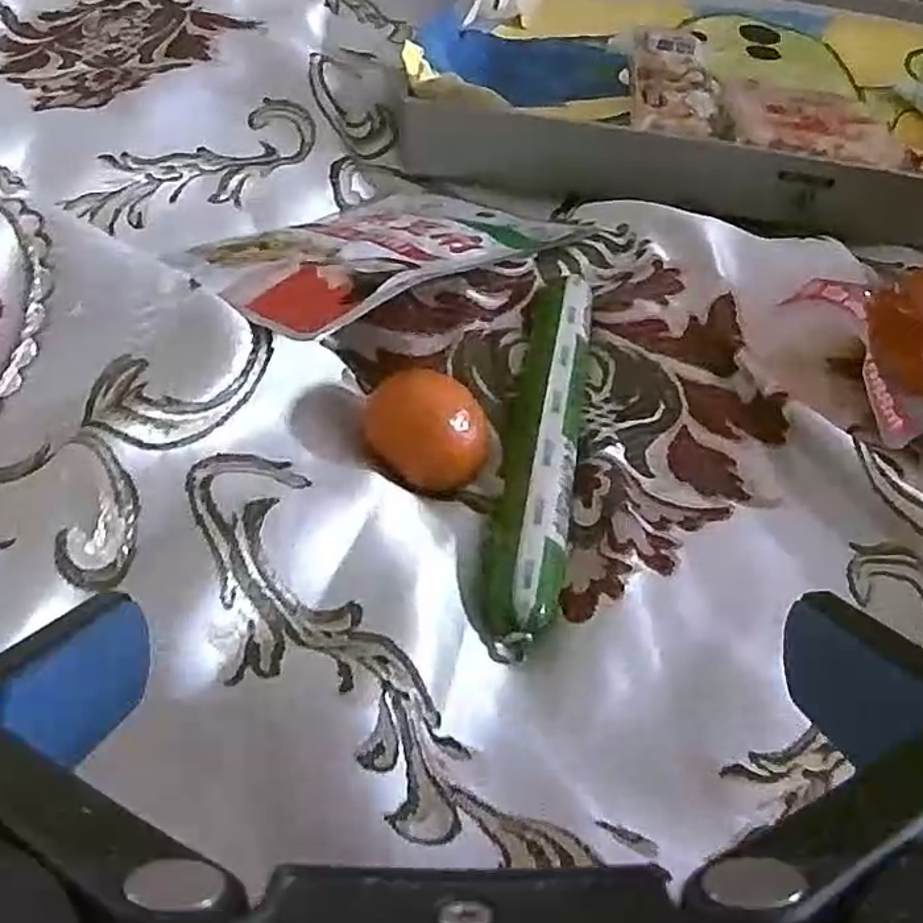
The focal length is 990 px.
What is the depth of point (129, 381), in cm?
24.9
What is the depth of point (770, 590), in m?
0.247
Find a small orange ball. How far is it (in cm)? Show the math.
Location: (422, 421)
Endpoints: (381, 382), (475, 476)
Span in pixels = √((475 - 381)² + (476 - 382)²) = 133 px
Physical span ≈ 3.6 cm
Depth = focal length × physical span / span in pixels = 990 × 3.6 / 133 = 26.8 cm
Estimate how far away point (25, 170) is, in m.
0.332
